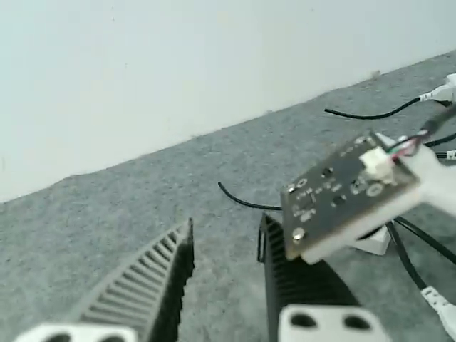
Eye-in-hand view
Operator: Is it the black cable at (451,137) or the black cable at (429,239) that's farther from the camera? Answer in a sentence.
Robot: Of the black cable at (451,137) and the black cable at (429,239), the camera is farther from the black cable at (451,137).
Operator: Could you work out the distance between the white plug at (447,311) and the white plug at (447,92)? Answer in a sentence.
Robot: The Euclidean distance from the white plug at (447,311) to the white plug at (447,92) measures 31cm.
